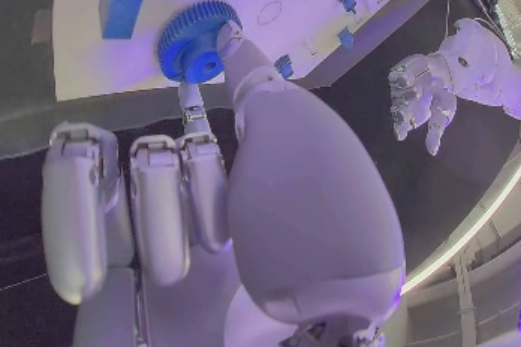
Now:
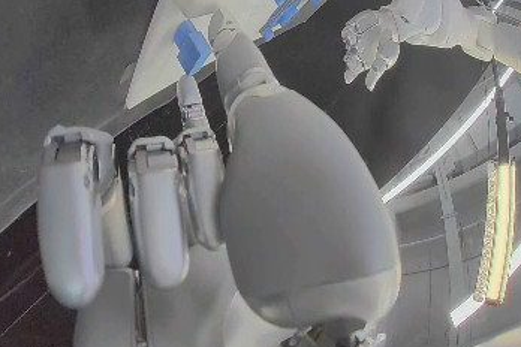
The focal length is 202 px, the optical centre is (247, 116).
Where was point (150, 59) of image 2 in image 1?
out of view
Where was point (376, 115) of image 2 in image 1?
[399, 200]
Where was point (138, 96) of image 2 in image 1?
[80, 78]
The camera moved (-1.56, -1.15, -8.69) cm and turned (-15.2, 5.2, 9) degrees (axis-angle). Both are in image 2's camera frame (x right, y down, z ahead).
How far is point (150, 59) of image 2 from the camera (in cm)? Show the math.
In image 1: out of view, so can't triangulate
Depth by eye ~ 13.1 cm
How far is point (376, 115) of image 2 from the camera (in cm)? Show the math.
In image 1: (399, 200)
Lens distortion: too large to triangulate
Depth by eye ~ 110.4 cm
